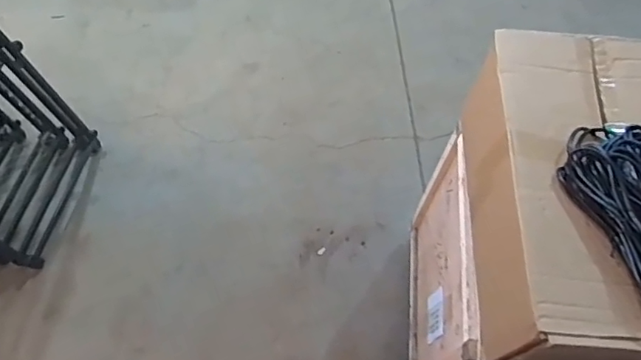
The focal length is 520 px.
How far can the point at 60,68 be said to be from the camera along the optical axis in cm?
198.5

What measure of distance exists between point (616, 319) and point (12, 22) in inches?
90.62

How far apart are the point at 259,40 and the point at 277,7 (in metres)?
0.236

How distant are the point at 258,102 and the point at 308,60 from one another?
0.959 feet

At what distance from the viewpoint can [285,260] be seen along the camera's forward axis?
5.554ft

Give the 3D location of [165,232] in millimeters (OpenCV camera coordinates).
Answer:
(-519, 171, 1724)

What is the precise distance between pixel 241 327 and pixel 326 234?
0.402 meters

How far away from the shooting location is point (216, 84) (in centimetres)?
201.8

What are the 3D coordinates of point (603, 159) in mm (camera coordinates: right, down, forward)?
(400, -31, 752)

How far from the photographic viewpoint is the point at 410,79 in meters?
2.102

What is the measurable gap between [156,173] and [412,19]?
1.299 m

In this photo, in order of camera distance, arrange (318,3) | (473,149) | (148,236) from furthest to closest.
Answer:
(318,3), (148,236), (473,149)

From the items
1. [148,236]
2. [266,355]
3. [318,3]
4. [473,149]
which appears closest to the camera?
[473,149]

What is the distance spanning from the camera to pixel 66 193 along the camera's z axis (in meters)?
1.771

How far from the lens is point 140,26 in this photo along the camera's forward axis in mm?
2117

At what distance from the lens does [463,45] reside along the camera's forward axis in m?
2.211

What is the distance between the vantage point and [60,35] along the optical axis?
6.857 feet

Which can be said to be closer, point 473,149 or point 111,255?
point 473,149

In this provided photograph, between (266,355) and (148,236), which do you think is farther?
(148,236)

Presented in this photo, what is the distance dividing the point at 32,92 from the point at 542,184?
1591 millimetres

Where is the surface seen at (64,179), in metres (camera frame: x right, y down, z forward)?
(-0.899, -0.003, 1.784)

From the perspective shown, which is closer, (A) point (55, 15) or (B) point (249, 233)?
(B) point (249, 233)

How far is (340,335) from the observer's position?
156.7cm
